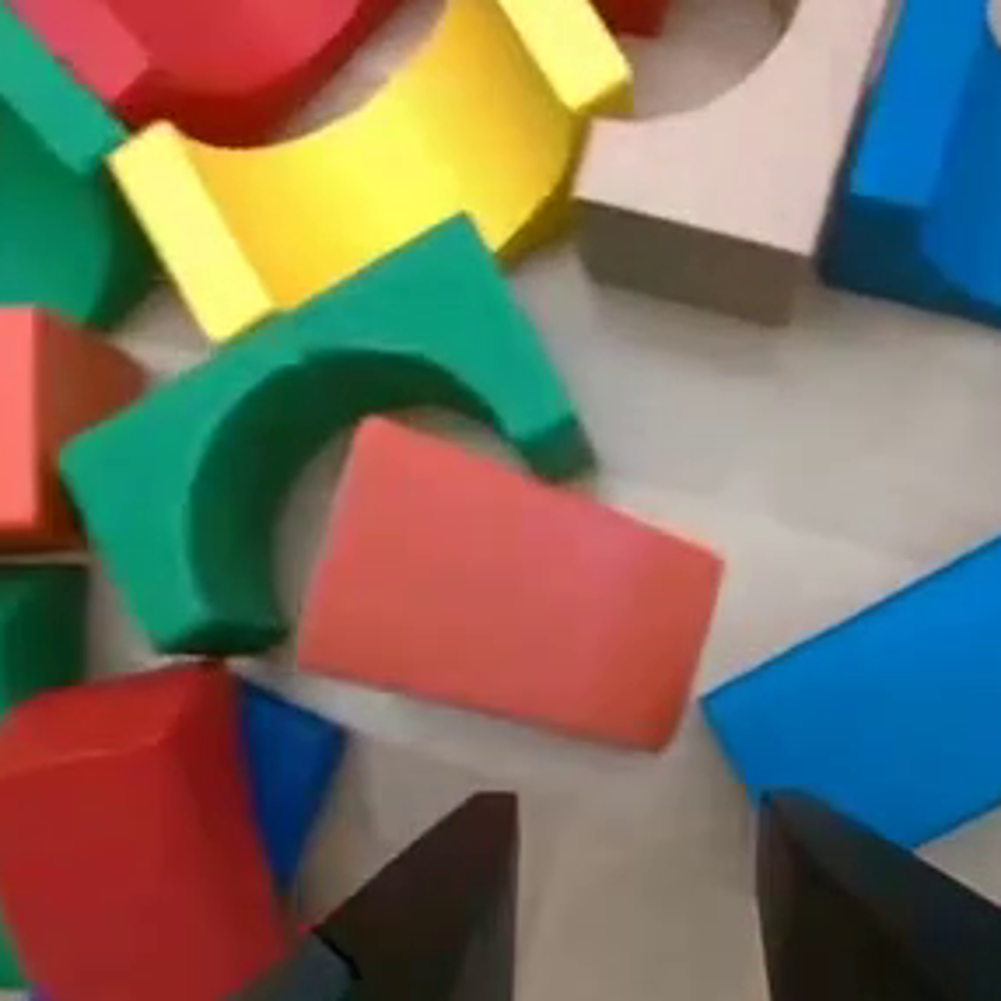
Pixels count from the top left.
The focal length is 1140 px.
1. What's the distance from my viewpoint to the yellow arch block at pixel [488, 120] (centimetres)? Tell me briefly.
Estimated at 14.7 centimeters.
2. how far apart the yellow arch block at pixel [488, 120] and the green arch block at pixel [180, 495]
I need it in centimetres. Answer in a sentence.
It's about 6.3 centimeters.
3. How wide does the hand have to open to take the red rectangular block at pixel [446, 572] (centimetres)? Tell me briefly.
About 2.9 centimeters, judging by the image.
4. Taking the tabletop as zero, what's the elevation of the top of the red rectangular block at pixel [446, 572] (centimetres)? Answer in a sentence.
It reaches 3.9 centimeters.
